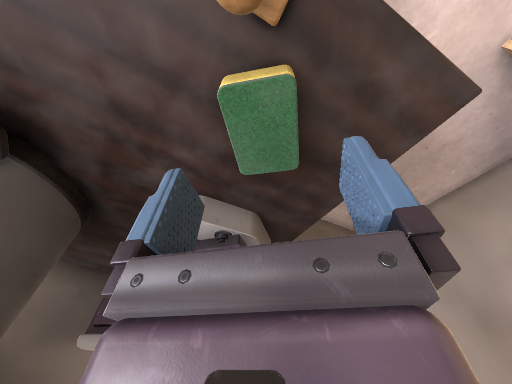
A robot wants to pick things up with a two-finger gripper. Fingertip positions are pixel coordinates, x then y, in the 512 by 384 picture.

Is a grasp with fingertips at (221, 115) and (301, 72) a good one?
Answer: Yes

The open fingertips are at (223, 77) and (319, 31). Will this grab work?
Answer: No

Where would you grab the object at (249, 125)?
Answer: [[222, 128], [306, 115]]

